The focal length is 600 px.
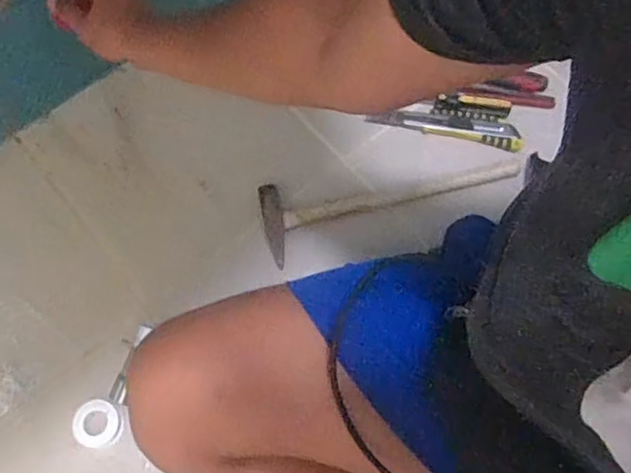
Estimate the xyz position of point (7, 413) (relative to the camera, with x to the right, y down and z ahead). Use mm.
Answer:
(-335, 193, 640)

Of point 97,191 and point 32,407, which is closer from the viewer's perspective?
point 32,407

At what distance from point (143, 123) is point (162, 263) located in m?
0.20

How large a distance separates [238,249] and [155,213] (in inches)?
4.73

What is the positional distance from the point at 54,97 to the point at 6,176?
12.1cm

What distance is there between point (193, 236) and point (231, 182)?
8.5cm

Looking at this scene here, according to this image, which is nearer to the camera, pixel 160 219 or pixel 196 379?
pixel 196 379

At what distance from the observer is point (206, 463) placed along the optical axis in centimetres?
49.5

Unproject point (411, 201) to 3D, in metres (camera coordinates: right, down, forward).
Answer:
(0.118, -0.043, 0.749)

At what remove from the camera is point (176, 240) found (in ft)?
2.43

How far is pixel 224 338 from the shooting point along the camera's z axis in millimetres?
519

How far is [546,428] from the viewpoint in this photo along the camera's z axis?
39.7 centimetres

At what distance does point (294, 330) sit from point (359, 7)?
27.5 centimetres

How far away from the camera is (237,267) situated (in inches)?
28.40

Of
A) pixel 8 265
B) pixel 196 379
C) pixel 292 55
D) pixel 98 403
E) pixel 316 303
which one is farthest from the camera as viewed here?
pixel 8 265

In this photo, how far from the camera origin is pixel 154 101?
788 millimetres

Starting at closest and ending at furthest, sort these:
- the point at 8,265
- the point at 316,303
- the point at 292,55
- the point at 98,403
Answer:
the point at 292,55
the point at 316,303
the point at 98,403
the point at 8,265

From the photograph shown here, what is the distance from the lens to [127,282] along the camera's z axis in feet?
2.34

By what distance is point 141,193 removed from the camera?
76.2cm

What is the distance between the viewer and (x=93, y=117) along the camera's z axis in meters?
0.79

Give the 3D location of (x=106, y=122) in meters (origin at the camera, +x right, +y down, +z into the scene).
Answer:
(-0.277, -0.152, 0.786)

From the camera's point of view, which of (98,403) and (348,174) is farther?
(348,174)

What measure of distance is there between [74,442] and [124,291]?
0.18 meters
